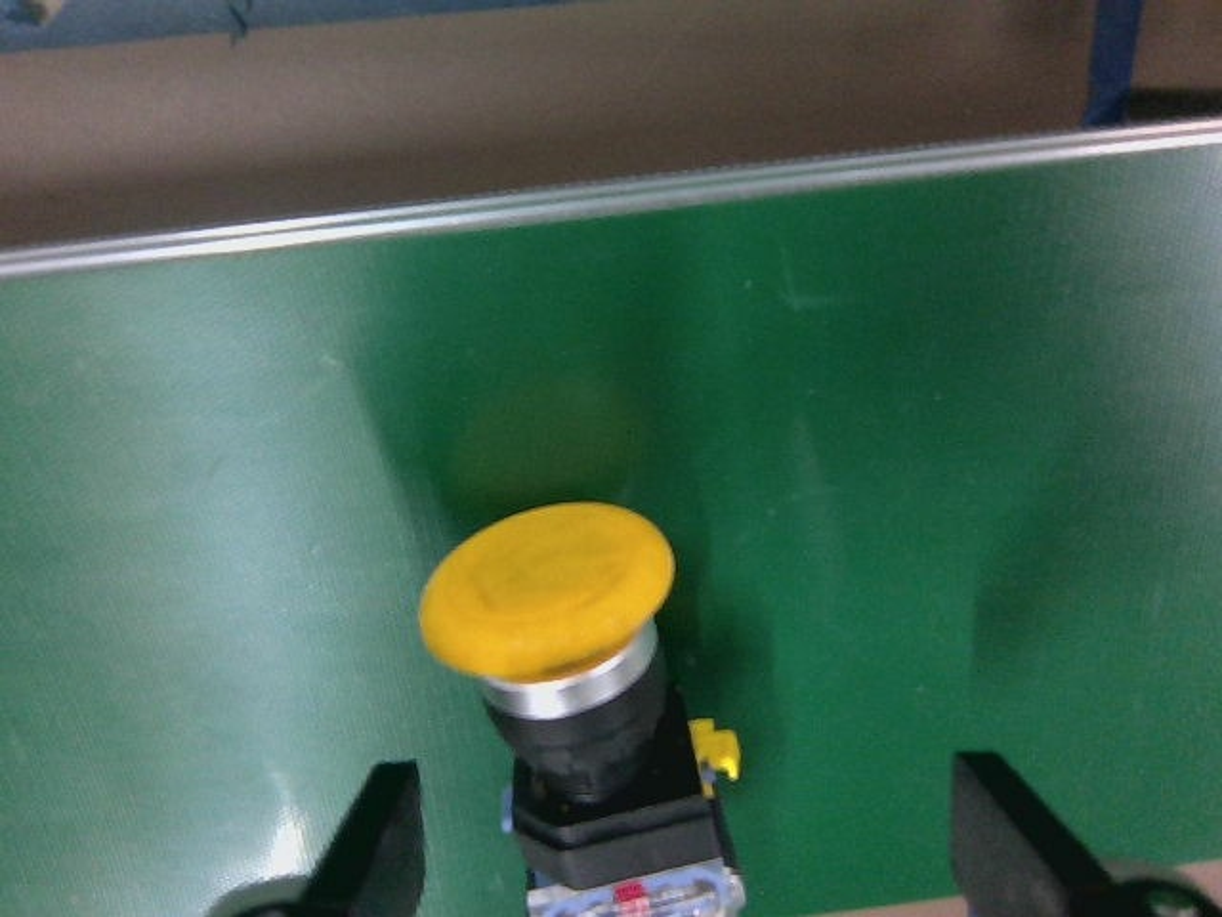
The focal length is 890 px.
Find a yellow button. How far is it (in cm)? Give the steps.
Position in the image: (548, 591)
Endpoints: (420, 624), (672, 561)
Apparent span = √((672 − 420)² + (624 − 561)²) = 260 px
Actual span ≈ 3.9 cm
Distance = focal length × actual span / apparent span = 890 × 3.9 / 260 = 13.3 cm
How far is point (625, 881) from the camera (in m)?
0.142
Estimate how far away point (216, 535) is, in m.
0.145
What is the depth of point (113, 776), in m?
0.163
